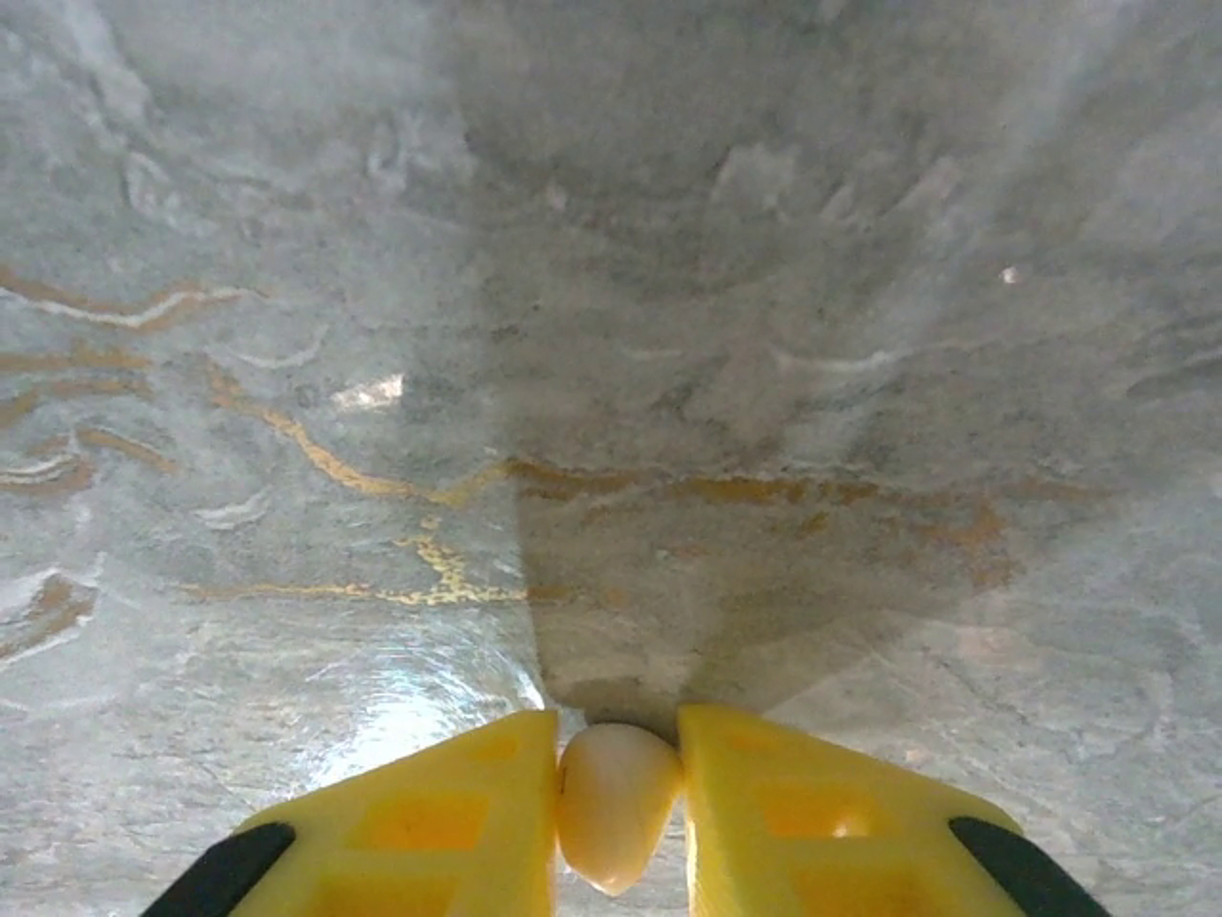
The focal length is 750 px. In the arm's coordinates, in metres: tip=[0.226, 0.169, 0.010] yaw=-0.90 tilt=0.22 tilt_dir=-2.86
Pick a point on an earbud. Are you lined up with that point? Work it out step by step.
Earbud: at (613, 784)
Going straight down, the gripper lands at: (622, 741)
Gap right in the image ≈ 0.000 m
Gap up in the image ≈ 0.003 m
Image right, in the arm's axes = (cos(yaw), sin(yaw)) = (cos(-0.90), sin(-0.90)) = (0.622, -0.783)
Image up, in the arm's axes = (-sin(yaw), cos(yaw)) = (0.783, 0.622)
Move = gap right × image right + gap up × image up = 0.000 × (0.622, -0.783) + 0.003 × (0.783, 0.622) = (0.002, 0.002) m
Target = tip + move = (0.226, 0.169) + (0.002, 0.002) = (0.228, 0.171) m
Length of the move = √(0.002² + 0.002²) = 0.003 m
Lined up (within 0.02 m)? 0.003 < 0.02, so yes
